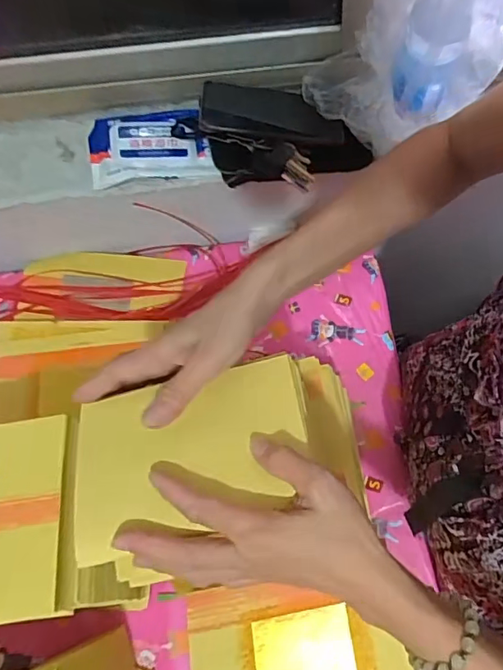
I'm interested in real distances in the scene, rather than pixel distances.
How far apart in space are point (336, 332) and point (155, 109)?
372mm

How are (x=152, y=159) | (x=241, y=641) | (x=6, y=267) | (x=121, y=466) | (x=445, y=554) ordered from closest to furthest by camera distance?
(x=121, y=466)
(x=445, y=554)
(x=241, y=641)
(x=152, y=159)
(x=6, y=267)

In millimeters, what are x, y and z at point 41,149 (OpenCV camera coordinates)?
(-262, -242, 669)

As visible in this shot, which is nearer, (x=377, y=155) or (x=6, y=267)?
(x=377, y=155)

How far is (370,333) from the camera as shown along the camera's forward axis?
66.1 cm

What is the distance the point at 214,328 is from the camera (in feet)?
1.188

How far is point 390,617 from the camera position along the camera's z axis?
297mm

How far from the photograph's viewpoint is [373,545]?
0.980 feet

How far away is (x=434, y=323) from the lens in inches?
50.59

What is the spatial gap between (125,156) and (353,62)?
296 millimetres

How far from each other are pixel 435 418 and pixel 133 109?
1.716 feet

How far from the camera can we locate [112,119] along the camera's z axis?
631 mm

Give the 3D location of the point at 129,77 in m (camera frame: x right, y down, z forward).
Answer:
(-0.138, -0.305, 0.593)

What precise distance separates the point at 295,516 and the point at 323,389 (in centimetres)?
21.2

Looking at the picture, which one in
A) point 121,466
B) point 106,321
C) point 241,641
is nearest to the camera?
point 121,466

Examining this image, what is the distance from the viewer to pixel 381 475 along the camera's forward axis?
23.62 inches

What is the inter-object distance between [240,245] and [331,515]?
49.8cm

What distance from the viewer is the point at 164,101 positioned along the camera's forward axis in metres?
0.629

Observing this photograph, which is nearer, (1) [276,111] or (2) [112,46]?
(2) [112,46]

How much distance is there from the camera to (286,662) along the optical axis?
546mm

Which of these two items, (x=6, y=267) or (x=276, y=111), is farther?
(x=6, y=267)

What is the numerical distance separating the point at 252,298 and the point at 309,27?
14.38 inches

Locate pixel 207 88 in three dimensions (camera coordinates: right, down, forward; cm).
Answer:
(-5.0, -30.5, 60.6)
